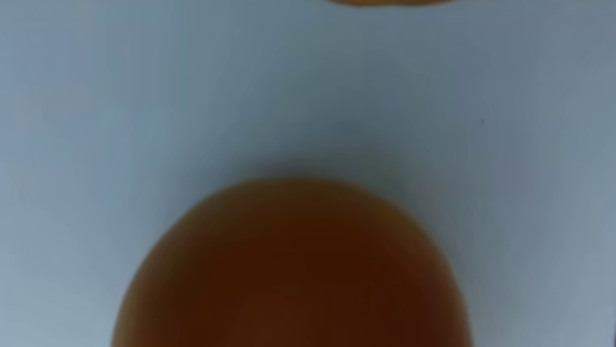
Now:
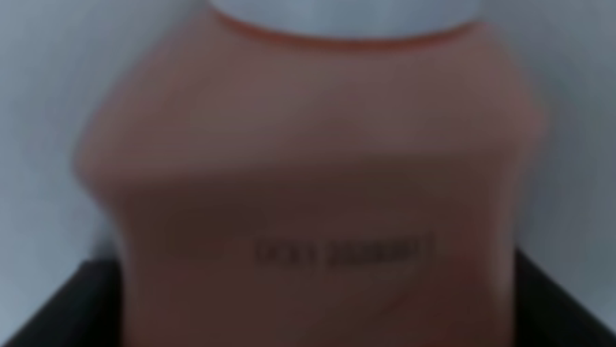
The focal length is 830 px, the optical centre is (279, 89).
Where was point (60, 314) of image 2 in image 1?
on the gripper
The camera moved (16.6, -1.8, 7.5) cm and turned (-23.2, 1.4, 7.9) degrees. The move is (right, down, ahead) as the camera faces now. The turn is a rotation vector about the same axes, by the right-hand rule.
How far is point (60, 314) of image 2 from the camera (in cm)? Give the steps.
Same point in image 1: it moves with the camera, so can't triangulate
Estimated depth ≈ 10.8 cm
